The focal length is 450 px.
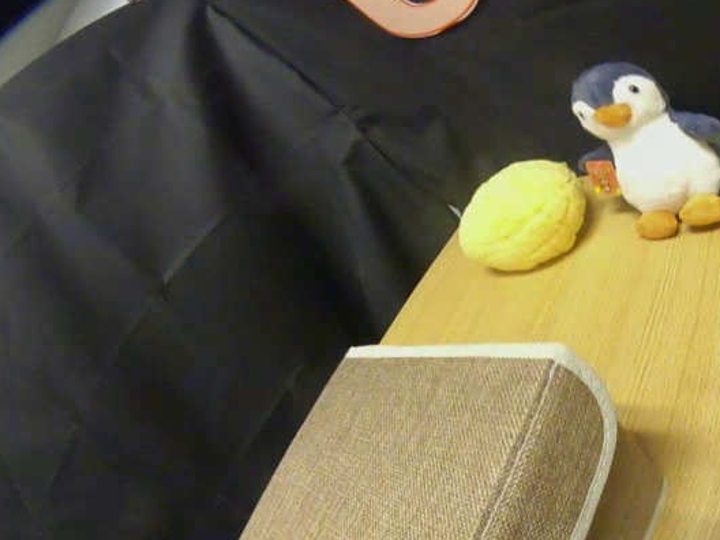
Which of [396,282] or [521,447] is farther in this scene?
[396,282]

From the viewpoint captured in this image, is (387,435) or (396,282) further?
(396,282)

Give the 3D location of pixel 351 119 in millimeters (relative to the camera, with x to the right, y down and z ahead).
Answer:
(-46, -415, 1030)

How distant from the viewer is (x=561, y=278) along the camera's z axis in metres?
0.477

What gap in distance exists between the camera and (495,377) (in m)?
0.181

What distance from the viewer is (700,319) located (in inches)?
11.65

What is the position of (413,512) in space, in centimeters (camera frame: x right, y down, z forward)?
(1.6, 11.0, 15.5)

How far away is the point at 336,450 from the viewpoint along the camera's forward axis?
0.759ft

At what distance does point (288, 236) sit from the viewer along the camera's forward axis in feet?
3.410

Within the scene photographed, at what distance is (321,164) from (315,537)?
3.136 ft

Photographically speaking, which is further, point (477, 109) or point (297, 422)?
point (297, 422)

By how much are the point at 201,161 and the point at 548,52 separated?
74.6 cm

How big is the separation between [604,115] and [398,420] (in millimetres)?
387

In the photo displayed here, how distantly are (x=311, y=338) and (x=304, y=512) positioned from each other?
2.671 ft

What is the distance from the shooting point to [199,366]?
0.901 metres

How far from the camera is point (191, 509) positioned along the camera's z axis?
2.623ft

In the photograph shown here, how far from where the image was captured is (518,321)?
48.7 centimetres
